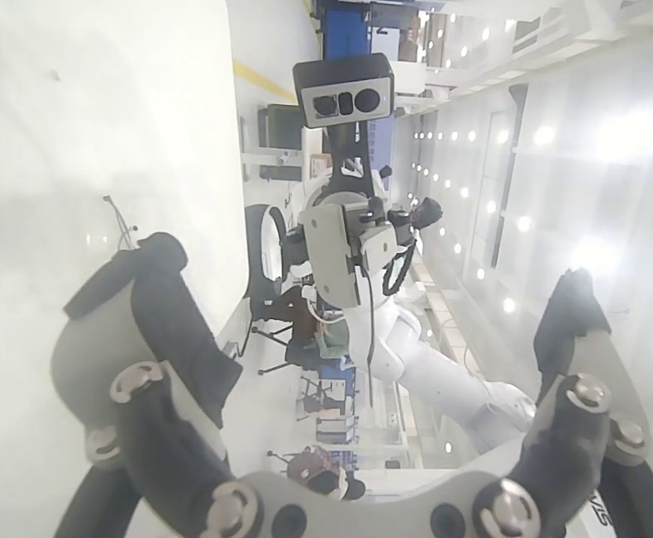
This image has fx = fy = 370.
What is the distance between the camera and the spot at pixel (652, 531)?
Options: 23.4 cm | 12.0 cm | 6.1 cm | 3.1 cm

6.1 cm

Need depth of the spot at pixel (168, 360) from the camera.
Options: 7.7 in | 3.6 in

3.6 in

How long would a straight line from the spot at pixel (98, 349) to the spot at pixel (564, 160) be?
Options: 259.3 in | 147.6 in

259.3 in

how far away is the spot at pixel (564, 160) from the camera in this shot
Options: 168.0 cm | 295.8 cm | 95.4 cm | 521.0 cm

521.0 cm

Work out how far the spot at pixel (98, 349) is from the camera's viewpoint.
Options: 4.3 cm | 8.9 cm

8.9 cm

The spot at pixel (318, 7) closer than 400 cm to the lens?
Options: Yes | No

No

